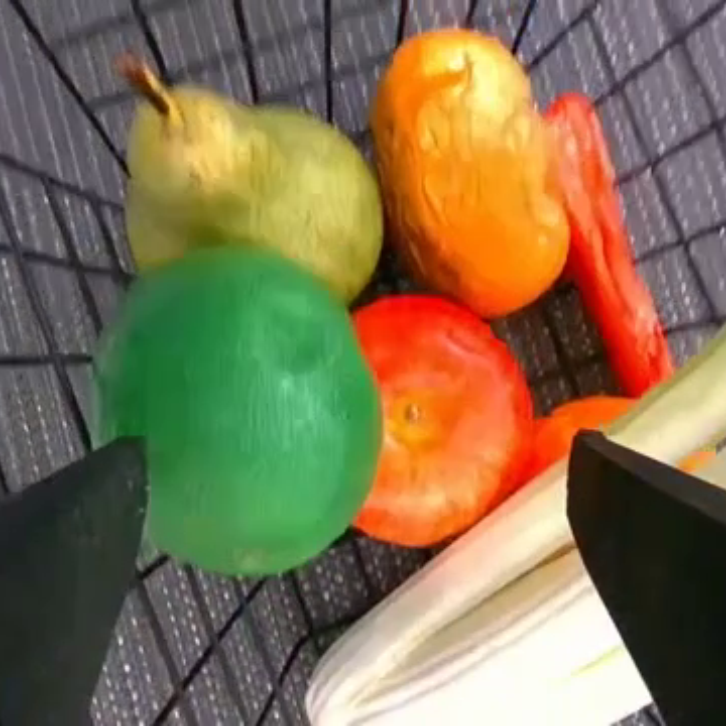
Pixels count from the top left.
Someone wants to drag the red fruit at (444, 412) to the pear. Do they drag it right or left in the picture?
Left
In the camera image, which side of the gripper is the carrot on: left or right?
Right
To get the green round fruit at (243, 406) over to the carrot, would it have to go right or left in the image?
Right
